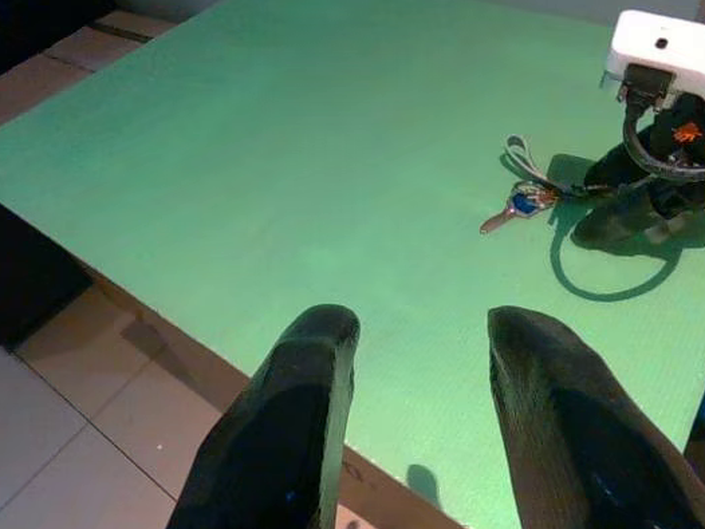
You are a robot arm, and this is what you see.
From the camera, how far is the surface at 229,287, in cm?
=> 33.9
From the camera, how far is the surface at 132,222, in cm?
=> 39.2
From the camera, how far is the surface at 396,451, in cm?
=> 25.4
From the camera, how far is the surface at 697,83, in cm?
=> 24.3
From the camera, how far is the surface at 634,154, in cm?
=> 23.9
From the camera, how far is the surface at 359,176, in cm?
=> 39.5
